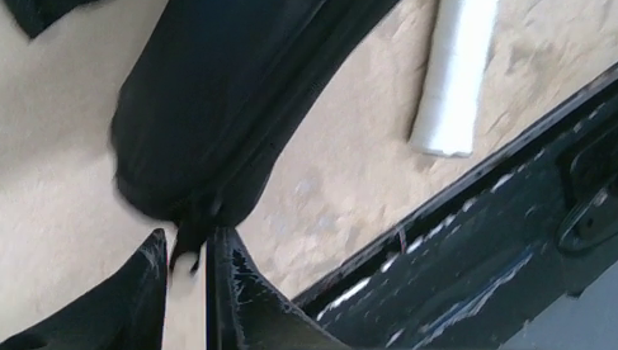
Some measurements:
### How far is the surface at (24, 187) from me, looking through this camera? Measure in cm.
19.3 cm

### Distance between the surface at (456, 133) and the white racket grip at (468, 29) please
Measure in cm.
4.9 cm

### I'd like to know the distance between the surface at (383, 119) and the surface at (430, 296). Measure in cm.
11.6 cm

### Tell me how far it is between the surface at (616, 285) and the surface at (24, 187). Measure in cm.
41.9 cm

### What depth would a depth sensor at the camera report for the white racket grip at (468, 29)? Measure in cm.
26.5 cm

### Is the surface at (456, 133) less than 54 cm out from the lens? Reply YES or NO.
YES

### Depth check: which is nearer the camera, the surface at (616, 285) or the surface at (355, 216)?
the surface at (355, 216)

